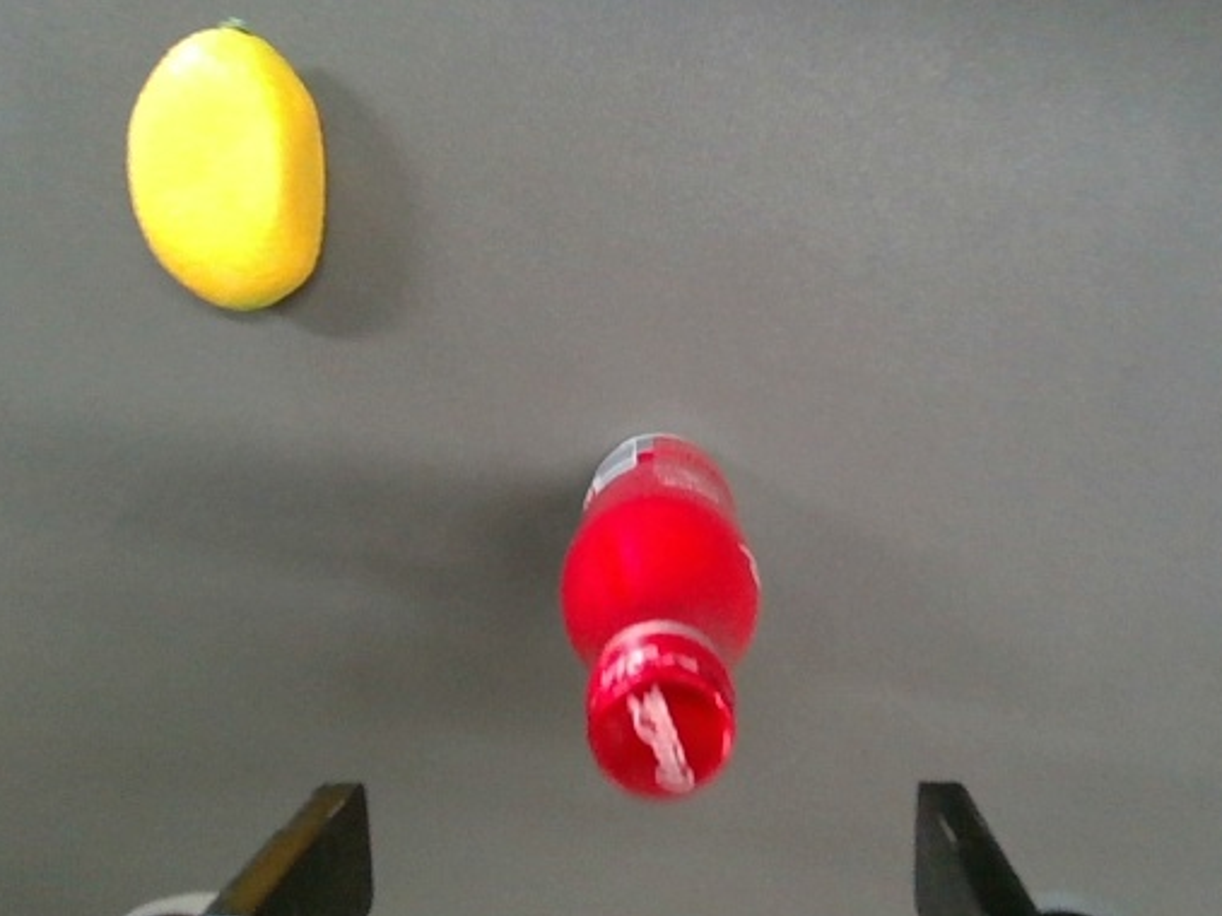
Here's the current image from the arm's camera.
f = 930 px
**Question:** If motion from the yellow lemon-like fruit seen at [230, 165]'s position to the bottle seen at [659, 608]'s position continued one more equal step, would it end up to the right or left of the bottle seen at [659, 608]?
**Answer:** right

**Question:** Seen from the reverse side of a transparent slide of this photo, which side of the bottle seen at [659, 608] is the yellow lemon-like fruit seen at [230, 165] on: right or left?
**Answer:** right

**Question:** If the picture were mirrored top-to-bottom, would the bottle seen at [659, 608] then sit nearer the bottom edge than the yellow lemon-like fruit seen at [230, 165]?
**Answer:** no

